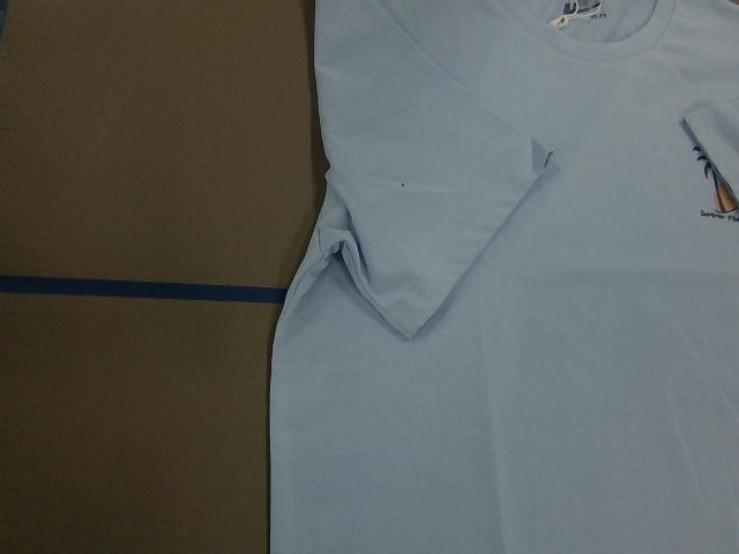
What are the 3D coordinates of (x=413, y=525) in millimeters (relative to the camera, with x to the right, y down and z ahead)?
(26, 145, 316)

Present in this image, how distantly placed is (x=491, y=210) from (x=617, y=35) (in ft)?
0.702

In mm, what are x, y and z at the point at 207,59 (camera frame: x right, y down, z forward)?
(-111, -150, 366)

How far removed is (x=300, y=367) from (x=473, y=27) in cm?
29.7

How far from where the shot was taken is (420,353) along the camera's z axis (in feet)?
1.126

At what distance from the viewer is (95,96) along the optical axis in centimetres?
34.2

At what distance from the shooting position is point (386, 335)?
1.122ft

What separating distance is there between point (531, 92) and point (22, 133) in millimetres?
355

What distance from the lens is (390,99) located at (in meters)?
0.388

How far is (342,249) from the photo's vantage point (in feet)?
1.113

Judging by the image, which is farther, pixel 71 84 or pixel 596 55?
pixel 596 55

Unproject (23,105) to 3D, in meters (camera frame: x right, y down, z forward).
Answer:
(-0.215, -0.108, 0.331)

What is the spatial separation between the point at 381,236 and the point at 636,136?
23.3 cm

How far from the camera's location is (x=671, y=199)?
417mm

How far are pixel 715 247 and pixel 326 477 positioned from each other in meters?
0.340

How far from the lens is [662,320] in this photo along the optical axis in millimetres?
386

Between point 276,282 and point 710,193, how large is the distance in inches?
13.76

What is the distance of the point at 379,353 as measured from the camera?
0.338 metres

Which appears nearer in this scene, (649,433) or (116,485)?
(116,485)

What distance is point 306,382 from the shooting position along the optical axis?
32.4cm

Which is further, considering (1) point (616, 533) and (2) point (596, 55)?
(2) point (596, 55)

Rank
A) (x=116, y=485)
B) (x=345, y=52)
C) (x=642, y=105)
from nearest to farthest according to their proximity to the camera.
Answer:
(x=116, y=485)
(x=345, y=52)
(x=642, y=105)

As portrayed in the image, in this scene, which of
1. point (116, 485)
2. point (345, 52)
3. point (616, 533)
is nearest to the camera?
point (116, 485)
